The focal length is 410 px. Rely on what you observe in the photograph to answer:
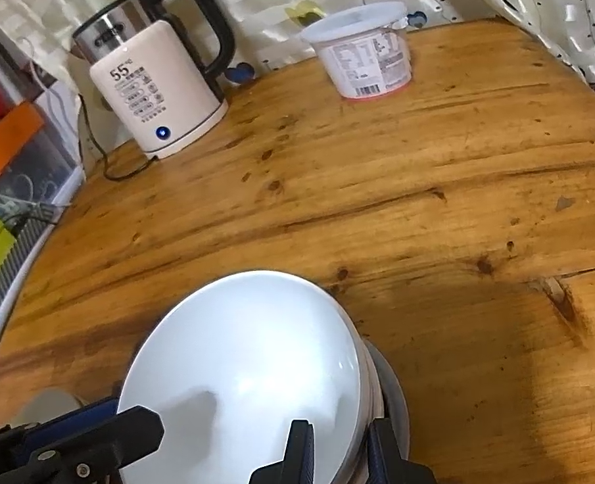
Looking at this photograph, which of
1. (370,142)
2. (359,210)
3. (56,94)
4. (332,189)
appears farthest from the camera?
(56,94)

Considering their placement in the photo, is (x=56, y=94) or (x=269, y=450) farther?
(x=56, y=94)

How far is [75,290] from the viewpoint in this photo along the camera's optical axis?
0.420 m

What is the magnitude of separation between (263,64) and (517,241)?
0.539 meters

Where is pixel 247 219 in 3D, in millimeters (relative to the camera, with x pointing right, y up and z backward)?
(-43, 20, -350)

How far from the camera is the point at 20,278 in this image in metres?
0.595

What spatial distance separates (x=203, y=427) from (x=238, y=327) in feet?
0.157

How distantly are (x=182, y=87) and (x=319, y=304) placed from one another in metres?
0.465

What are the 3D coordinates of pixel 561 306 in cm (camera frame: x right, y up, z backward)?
(14.0, -2.8, -18.1)

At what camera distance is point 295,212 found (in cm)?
32.8

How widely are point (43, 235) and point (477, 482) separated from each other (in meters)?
0.780

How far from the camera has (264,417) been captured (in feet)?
0.527

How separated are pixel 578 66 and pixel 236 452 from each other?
756 millimetres

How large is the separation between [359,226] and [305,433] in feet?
0.657

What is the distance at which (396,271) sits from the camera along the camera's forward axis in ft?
0.801

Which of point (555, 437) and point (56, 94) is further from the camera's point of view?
point (56, 94)

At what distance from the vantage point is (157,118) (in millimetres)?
518

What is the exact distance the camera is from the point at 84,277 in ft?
1.414

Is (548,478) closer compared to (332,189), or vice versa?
(548,478)

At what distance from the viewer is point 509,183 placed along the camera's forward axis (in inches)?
10.14

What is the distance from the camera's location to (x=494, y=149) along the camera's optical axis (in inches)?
11.39

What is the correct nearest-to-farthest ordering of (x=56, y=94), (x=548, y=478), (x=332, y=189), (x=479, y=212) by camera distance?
(x=548, y=478)
(x=479, y=212)
(x=332, y=189)
(x=56, y=94)

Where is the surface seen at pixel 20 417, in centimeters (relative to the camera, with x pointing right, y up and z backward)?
(-24.6, -13.4, -26.6)
